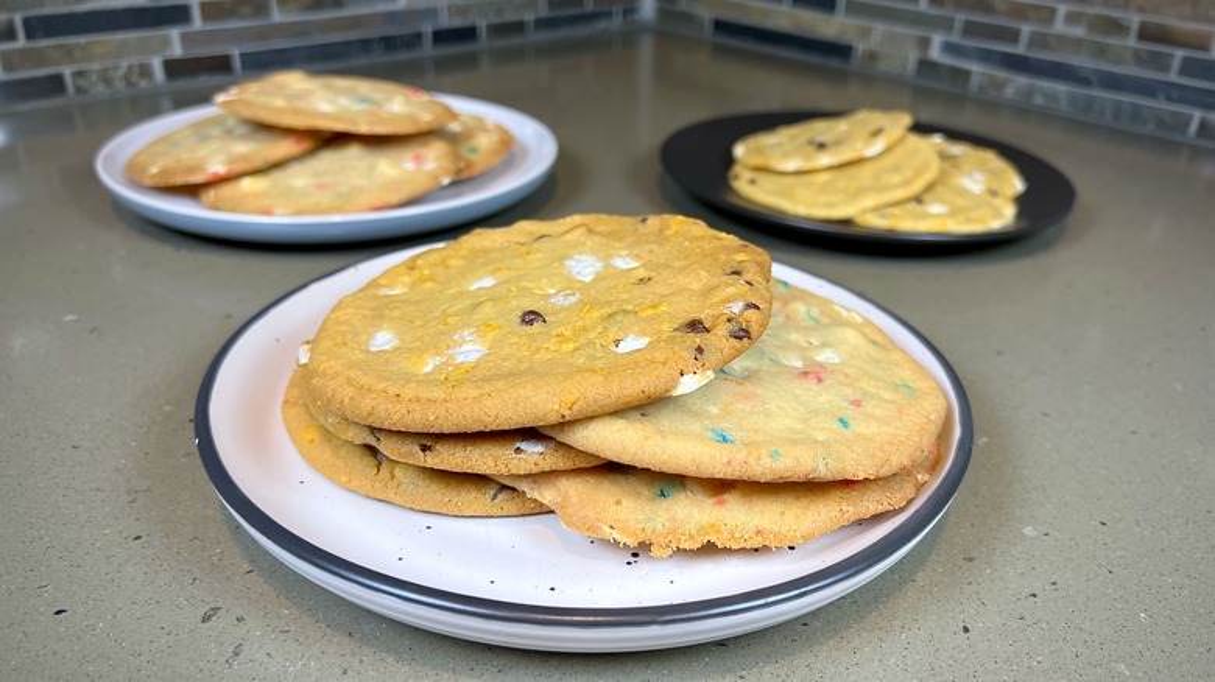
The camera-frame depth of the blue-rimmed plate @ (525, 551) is 35.8 cm.
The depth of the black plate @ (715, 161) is 61.2 cm.
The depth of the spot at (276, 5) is 77.6 cm.
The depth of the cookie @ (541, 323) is 38.1 cm.
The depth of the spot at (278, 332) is 43.5 cm.
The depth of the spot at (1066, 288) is 53.6 cm.
